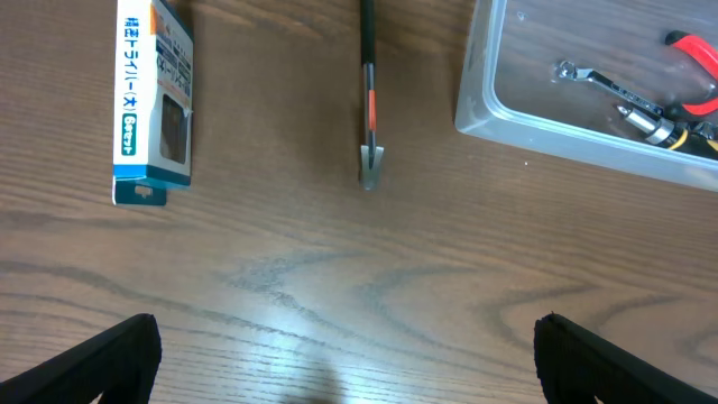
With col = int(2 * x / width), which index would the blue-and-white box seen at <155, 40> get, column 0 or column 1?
column 0
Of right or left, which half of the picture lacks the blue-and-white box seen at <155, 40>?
right
